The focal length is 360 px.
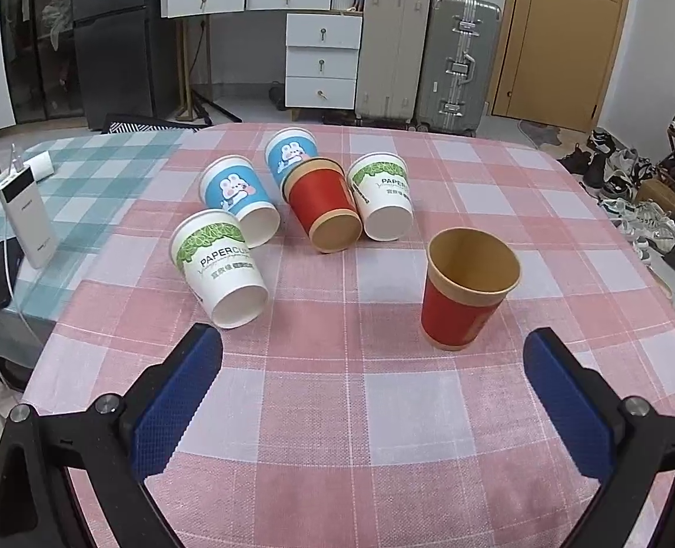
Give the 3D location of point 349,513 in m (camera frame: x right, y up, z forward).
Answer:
(0.004, -0.167, 0.212)

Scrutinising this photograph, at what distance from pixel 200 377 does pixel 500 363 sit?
27.8 cm

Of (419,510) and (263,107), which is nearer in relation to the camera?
(419,510)

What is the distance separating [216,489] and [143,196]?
0.423 metres

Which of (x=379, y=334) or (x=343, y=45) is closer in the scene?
(x=379, y=334)

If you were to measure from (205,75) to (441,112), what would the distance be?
1626 millimetres

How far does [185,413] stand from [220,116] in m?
2.397

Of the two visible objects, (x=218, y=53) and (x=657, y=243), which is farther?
(x=218, y=53)

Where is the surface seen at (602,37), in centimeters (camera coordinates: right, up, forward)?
(203.6, 176.7, 178.1)

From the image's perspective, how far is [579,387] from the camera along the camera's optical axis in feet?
0.237

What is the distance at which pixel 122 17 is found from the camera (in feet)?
4.601

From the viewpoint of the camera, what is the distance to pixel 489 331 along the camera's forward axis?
32.7 cm

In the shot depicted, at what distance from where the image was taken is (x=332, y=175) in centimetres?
41.0

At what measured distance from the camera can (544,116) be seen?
2325 mm

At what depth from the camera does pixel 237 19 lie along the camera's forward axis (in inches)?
73.55

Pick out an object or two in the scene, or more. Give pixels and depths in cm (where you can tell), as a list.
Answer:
- white power bank (28, 219)
- pink checked tablecloth (382, 418): 26.6 cm
- red paper cup (467, 292): 25.2 cm

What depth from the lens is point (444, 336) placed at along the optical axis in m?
0.304

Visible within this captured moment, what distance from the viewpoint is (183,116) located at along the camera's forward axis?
2.052 m
